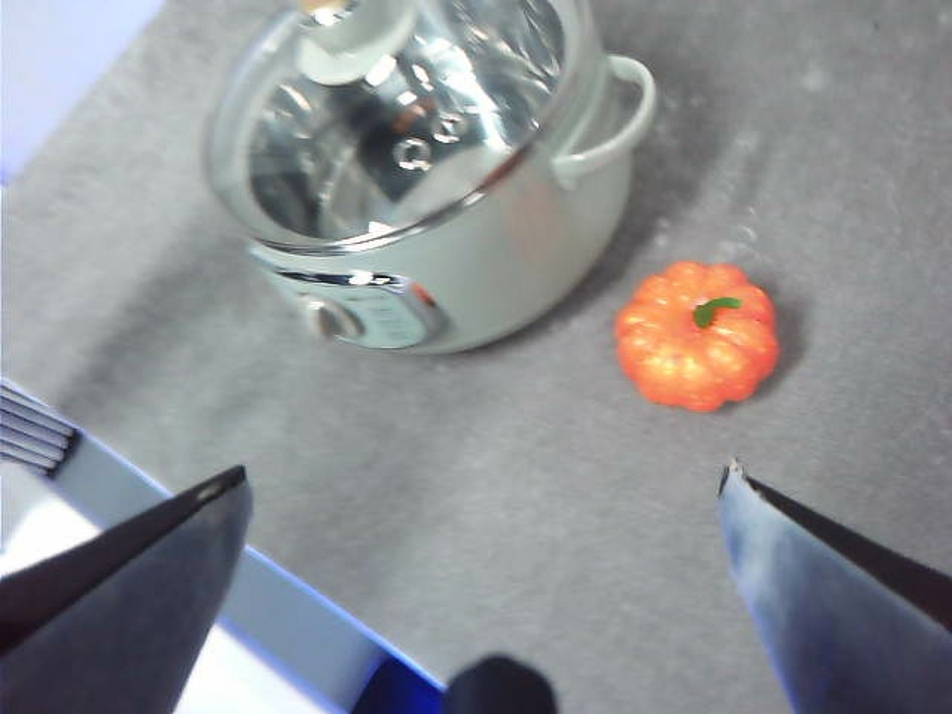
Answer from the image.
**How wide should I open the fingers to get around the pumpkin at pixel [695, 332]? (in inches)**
That'd be about 3.2 in.

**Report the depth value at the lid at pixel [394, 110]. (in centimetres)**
Roughly 48.4 cm.

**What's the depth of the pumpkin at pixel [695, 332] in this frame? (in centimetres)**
34.1 cm or so.

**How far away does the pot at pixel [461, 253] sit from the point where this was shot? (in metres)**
Approximately 0.339 m.

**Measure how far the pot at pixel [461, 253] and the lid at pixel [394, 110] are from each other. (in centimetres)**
roughly 19.8 cm

